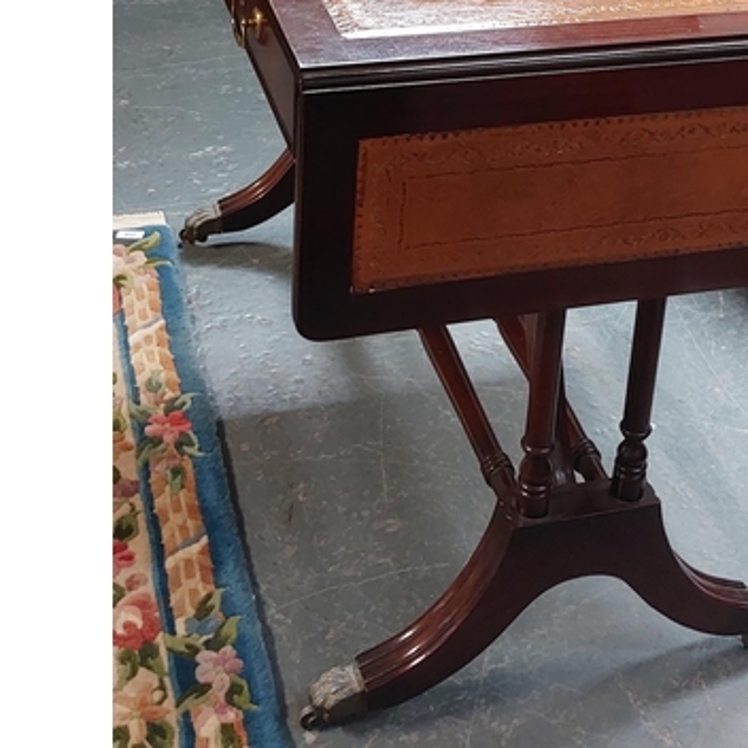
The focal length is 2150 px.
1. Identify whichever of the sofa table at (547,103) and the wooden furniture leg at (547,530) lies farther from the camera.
the wooden furniture leg
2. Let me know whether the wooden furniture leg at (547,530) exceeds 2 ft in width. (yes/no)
no
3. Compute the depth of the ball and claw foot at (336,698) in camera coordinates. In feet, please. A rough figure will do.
7 ft
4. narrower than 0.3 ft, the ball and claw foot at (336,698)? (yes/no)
yes
